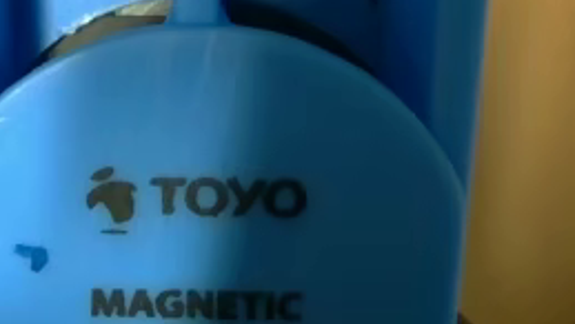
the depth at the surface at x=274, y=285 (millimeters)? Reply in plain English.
The depth is 70mm.

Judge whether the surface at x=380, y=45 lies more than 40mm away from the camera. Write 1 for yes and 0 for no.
1

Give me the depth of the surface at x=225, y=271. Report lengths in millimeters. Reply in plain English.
About 69mm from the camera.

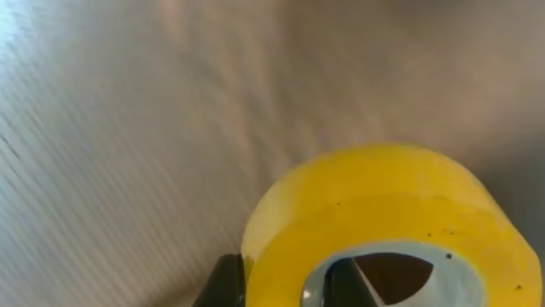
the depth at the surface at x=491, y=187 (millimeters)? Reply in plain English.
The depth is 273mm.

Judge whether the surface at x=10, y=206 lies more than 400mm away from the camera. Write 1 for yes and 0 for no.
0

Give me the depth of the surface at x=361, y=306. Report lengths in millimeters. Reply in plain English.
About 73mm from the camera.

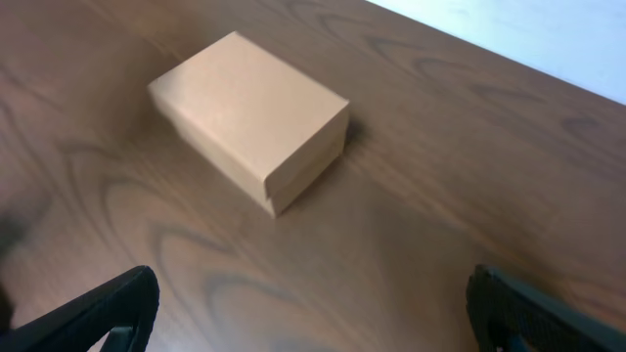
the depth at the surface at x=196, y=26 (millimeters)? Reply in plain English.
The depth is 587mm.

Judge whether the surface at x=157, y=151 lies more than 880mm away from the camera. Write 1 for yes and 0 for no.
0

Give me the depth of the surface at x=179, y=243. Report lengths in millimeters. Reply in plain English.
About 376mm from the camera.

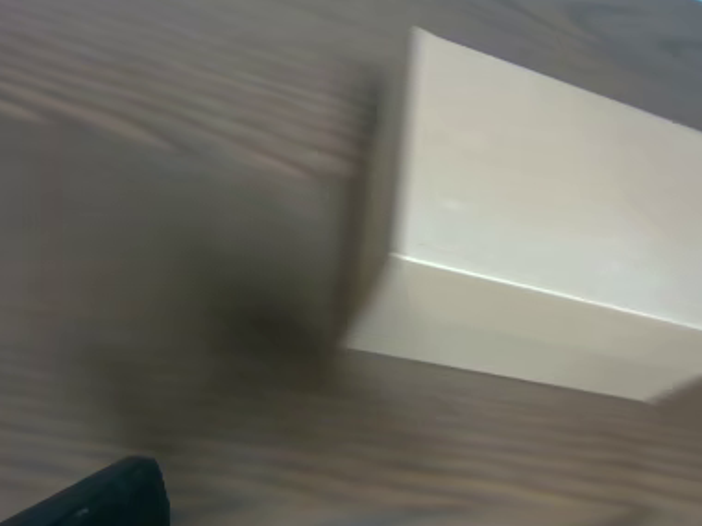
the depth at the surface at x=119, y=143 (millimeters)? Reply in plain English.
The depth is 341mm.

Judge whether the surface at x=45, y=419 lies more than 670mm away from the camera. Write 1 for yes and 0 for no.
0

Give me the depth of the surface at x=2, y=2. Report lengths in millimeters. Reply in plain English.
About 367mm from the camera.

